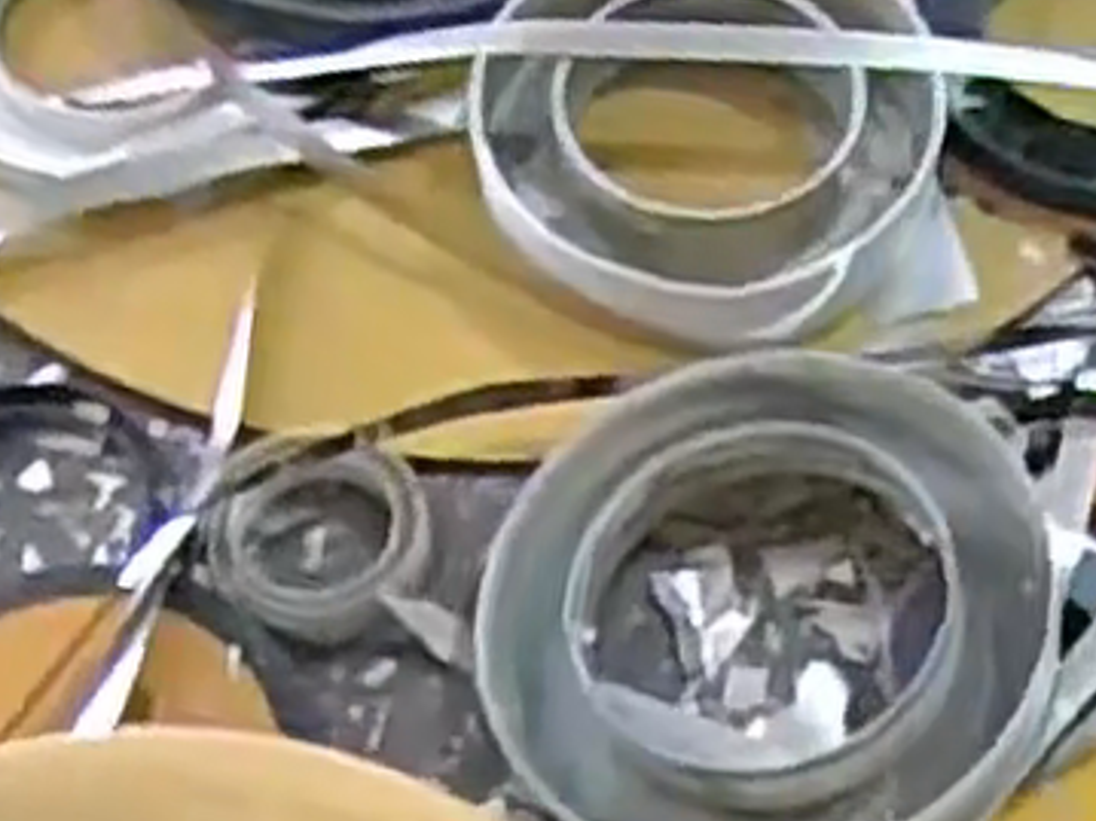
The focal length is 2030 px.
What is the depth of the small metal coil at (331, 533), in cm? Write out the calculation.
Opposite edges: (202, 542), (433, 542)
Actual size ~ 6.2 cm
Size in pixels = 433 - 202 = 231 px
Depth = focal length * actual size / size in pixels = 2030 * 6.2 / 231 = 54.5 cm
